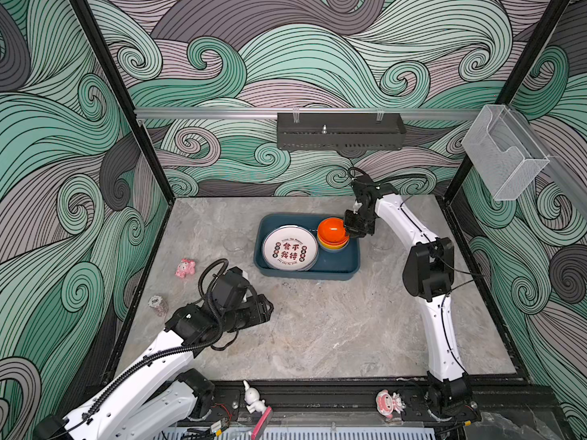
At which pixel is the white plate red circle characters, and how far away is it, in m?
(291, 248), 1.044 m
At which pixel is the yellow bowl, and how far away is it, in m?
(329, 248), 1.024 m
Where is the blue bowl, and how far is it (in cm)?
(325, 248), 102.7 cm
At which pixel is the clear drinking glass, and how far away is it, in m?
(236, 246), 1.046 m
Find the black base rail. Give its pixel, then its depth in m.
(286, 403), 0.760 m
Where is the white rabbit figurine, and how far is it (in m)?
(254, 403), 0.723 m
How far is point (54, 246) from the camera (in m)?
0.686
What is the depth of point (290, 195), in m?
1.278
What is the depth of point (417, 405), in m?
0.744
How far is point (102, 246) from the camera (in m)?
0.858
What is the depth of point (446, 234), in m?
1.137
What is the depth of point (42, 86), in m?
0.655
